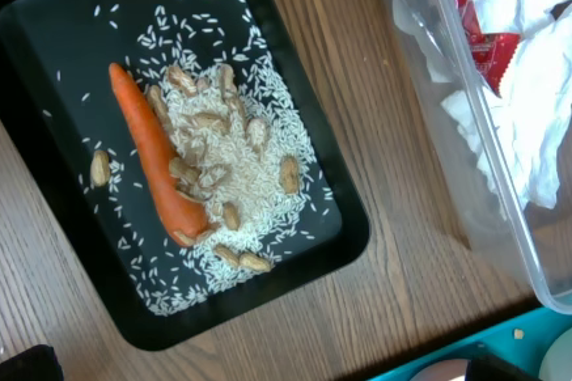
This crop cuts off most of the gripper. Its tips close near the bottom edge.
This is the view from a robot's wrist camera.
The horizontal and vertical correction to target the red wrapper near (491,46) is 141mm to the right and 54mm up.
To line the gripper up with the orange carrot near (182,216), it needs to move 59mm to the left.
The orange carrot near (182,216) lies at roughly 304mm from the camera.
